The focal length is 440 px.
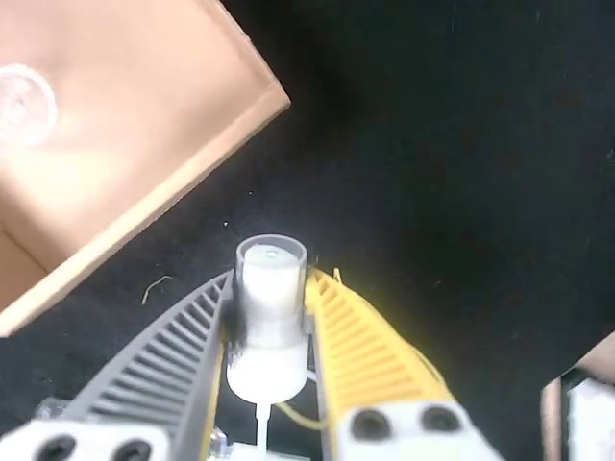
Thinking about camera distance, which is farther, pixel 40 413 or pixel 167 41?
pixel 40 413

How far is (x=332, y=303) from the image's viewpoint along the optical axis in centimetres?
11.6

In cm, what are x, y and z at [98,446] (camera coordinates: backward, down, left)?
(-7.1, 3.6, 3.2)

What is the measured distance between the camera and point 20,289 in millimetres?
210

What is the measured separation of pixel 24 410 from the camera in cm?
24.1

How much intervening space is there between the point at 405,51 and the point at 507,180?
8.0 cm

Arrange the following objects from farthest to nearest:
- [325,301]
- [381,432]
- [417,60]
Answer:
[417,60] > [325,301] > [381,432]

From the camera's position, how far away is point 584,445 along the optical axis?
24.1 centimetres

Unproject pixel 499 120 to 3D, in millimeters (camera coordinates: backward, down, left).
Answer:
(-213, -51, -98)

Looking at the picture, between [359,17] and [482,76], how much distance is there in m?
0.07

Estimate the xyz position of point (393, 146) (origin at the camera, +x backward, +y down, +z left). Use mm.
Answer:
(-216, -39, -48)

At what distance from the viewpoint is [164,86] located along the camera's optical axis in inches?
8.49

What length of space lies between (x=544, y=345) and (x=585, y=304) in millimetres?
29

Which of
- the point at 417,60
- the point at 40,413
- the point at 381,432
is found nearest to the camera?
the point at 381,432

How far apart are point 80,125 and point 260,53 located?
0.10m

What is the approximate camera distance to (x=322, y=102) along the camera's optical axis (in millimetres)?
213

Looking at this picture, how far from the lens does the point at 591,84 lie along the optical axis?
209 millimetres

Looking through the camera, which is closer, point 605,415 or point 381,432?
point 381,432

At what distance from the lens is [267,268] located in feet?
0.39

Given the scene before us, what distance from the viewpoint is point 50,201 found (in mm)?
226

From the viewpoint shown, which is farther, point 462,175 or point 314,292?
point 462,175

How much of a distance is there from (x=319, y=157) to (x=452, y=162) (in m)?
0.07

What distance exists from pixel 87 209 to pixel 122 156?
0.03 m
